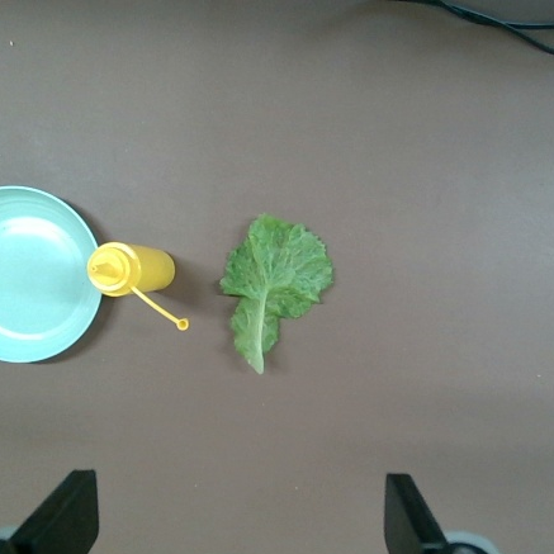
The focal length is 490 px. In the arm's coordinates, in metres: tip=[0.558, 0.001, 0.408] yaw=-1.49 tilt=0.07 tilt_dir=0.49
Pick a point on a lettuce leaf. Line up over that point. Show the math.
Lettuce leaf: at (279, 271)
Where the gripper would land: (275, 339)
Error right in the image ≈ 0.006 m
Error up in the image ≈ 0.077 m
Image right, in the arm's axes = (cos(yaw), sin(yaw)) = (cos(-1.49), sin(-1.49)) = (0.081, -0.997)
Image up, in the arm's axes = (-sin(yaw), cos(yaw)) = (0.997, 0.081)
Move = error right × image right + error up × image up = 0.006 × (0.081, -0.997) + 0.077 × (0.997, 0.081) = (0.077, 0.000) m
New position = tip + move = (0.558, 0.001) + (0.077, 0.000) = (0.635, 0.001) m
Distance to move = √(0.077² + 0.000²) = 0.077 m
Lined up to begin with (within 0.02 m)? 0.077 ≥ 0.02, so no
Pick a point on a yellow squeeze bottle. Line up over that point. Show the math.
Yellow squeeze bottle: at (121, 269)
Where the gripper would land: (275, 339)
Error right in the image ≈ -0.127 m
Error up in the image ≈ 0.079 m
Image right, in the arm's axes = (cos(yaw), sin(yaw)) = (cos(-1.49), sin(-1.49)) = (0.081, -0.997)
Image up, in the arm's axes = (-sin(yaw), cos(yaw)) = (0.997, 0.081)
Move = error right × image right + error up × image up = -0.127 × (0.081, -0.997) + 0.079 × (0.997, 0.081) = (0.068, 0.133) m
New position = tip + move = (0.558, 0.001) + (0.068, 0.133) = (0.626, 0.134) m
Distance to move = √(0.068² + 0.133²) = 0.149 m
Lined up to begin with (within 0.02 m)? 0.149 ≥ 0.02, so no
